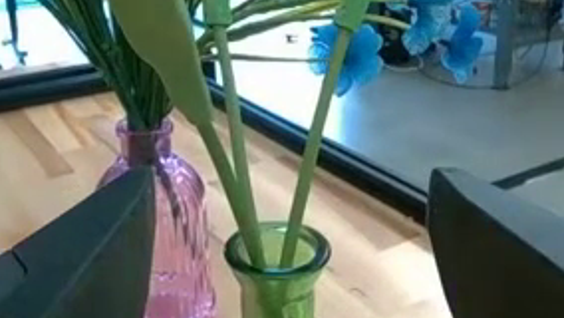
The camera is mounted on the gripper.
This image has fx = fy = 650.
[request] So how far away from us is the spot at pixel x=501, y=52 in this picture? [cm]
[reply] 331.0 cm
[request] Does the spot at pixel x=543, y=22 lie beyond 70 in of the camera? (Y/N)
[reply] Y
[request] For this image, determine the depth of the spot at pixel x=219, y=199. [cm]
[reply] 52.7 cm
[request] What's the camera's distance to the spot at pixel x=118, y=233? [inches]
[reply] 3.2 in
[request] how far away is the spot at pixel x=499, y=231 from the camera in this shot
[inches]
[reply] 3.4 in
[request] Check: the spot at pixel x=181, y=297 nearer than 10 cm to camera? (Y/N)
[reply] N
